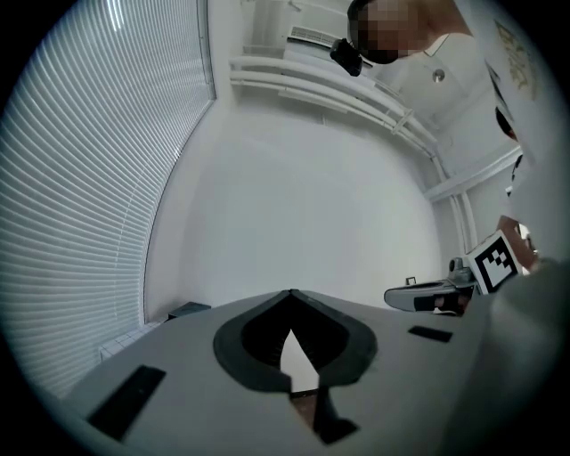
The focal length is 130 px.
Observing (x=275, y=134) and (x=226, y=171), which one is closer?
(x=226, y=171)

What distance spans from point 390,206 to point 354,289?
90.2 cm

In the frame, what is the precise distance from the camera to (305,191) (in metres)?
1.00

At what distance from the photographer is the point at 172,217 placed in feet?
2.05

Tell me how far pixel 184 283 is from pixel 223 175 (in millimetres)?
801

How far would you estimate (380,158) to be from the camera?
1.32 meters

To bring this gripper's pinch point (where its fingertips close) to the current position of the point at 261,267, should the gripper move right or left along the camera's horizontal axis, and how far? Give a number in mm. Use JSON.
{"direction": "left", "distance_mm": 164}

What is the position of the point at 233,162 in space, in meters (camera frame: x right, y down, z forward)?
(-0.414, -0.507, 0.963)

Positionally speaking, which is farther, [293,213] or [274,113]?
[274,113]

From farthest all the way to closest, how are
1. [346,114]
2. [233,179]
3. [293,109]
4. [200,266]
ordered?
[346,114], [293,109], [233,179], [200,266]

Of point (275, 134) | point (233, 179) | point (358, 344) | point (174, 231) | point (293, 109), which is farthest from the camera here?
point (293, 109)

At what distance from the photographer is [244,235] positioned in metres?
0.84

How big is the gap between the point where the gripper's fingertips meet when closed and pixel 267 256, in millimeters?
750

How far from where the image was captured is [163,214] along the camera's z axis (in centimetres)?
55.4

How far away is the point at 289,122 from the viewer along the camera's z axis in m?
1.21

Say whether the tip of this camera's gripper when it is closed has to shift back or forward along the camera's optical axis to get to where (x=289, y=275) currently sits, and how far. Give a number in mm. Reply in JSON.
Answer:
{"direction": "forward", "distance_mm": 717}

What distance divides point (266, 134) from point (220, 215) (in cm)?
85.6

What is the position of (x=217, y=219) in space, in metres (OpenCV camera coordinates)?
(-0.455, -0.047, 0.836)

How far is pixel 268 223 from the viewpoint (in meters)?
0.89

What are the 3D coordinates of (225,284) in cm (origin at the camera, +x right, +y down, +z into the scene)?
(-37.2, 35.7, 74.8)

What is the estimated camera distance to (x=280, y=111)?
1241 mm

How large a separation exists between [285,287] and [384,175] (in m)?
1.53

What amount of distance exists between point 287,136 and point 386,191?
1.15m

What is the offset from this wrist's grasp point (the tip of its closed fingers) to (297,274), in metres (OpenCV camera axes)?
(0.061, 0.258, 0.727)

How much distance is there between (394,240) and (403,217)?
0.35 m

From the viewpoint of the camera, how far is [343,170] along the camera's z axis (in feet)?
3.74

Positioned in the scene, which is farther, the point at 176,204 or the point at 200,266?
the point at 200,266
